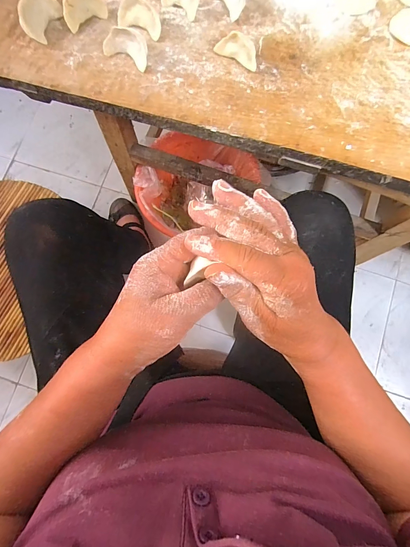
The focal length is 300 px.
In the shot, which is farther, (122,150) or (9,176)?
(9,176)

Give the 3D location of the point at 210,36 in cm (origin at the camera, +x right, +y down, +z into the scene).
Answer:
(0.7, -31.7, 39.3)

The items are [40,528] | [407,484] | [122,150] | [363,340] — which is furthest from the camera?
[363,340]

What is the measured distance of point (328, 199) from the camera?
39.8 centimetres

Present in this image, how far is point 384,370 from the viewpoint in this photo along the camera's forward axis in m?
0.793

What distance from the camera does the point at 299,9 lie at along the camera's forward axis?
1.309 ft

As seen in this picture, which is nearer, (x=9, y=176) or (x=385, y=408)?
(x=385, y=408)

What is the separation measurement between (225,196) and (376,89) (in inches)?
11.92

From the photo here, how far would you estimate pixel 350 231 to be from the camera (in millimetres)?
406

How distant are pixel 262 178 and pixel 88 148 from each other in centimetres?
53.9

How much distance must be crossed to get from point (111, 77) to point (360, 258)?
1.941ft

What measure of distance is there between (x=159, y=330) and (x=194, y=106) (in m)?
0.301

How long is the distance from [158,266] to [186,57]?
32.2 cm

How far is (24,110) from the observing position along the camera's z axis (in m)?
0.860

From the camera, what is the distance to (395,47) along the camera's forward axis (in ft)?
1.288

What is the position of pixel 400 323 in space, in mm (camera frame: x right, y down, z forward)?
(524, 132, 823)

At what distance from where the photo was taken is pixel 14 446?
24.3 cm

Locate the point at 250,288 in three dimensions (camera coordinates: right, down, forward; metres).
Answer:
(0.034, 0.011, 0.225)

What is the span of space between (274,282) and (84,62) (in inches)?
15.25

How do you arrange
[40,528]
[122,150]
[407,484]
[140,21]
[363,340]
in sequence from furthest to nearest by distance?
1. [363,340]
2. [122,150]
3. [140,21]
4. [407,484]
5. [40,528]

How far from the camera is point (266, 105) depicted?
37.8 centimetres

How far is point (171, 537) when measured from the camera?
0.661 feet

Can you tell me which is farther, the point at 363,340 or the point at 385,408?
the point at 363,340
